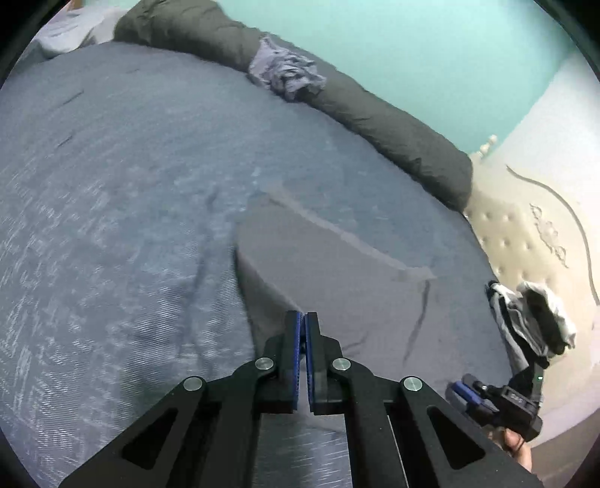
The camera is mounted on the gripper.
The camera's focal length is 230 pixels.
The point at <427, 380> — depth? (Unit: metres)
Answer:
around 0.240 m
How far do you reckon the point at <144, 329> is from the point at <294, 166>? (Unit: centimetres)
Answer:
around 31.8 cm
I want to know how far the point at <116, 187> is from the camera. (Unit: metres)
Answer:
around 0.156 m
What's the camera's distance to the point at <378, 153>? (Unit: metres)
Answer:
around 0.819 m
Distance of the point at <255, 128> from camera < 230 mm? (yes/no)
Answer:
no
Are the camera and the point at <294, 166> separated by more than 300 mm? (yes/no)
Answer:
yes
